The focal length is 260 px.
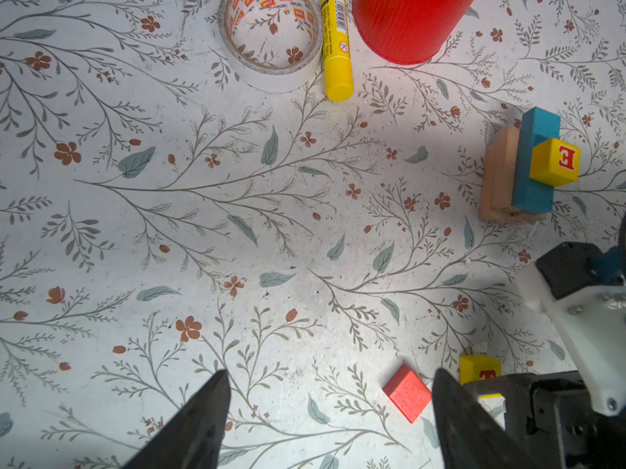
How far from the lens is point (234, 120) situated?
24.5 cm

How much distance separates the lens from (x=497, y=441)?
6.1cm

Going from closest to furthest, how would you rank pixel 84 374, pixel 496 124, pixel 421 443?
pixel 84 374 < pixel 421 443 < pixel 496 124

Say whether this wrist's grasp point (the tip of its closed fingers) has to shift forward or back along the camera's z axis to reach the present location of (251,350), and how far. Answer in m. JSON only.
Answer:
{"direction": "forward", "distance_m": 0.132}

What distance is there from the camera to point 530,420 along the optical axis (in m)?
0.15

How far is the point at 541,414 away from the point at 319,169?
0.738 ft

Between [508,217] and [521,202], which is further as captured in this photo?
[508,217]

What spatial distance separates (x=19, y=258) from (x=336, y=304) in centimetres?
24.8

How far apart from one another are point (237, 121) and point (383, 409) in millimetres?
276

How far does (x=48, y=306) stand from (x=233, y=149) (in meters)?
0.18

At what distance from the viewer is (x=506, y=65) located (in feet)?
0.94

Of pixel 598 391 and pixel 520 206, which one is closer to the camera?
pixel 598 391

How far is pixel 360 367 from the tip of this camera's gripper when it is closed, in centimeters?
15.6

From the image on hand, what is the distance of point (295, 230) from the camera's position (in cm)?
24.0

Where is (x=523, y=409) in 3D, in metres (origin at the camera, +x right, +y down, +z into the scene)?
(0.131, 0.102, 0.155)

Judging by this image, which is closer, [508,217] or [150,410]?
[150,410]

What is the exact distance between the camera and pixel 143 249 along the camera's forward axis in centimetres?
22.5

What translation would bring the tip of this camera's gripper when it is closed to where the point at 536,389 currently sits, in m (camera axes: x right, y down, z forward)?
(0.130, 0.037, 0.057)

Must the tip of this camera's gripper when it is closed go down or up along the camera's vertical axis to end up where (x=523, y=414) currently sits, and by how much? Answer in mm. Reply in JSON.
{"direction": "down", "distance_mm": 54}

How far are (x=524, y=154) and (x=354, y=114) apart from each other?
0.534ft

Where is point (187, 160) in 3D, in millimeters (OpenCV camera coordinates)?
(-108, -60, 237)

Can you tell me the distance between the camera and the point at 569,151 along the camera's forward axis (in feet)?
0.68

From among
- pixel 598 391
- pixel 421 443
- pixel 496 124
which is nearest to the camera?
pixel 598 391

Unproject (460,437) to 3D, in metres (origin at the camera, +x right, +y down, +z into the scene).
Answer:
(0.043, 0.055, 0.073)

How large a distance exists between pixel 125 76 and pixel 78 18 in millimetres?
60

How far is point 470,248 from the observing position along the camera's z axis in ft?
0.84

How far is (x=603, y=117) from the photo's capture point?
0.968ft
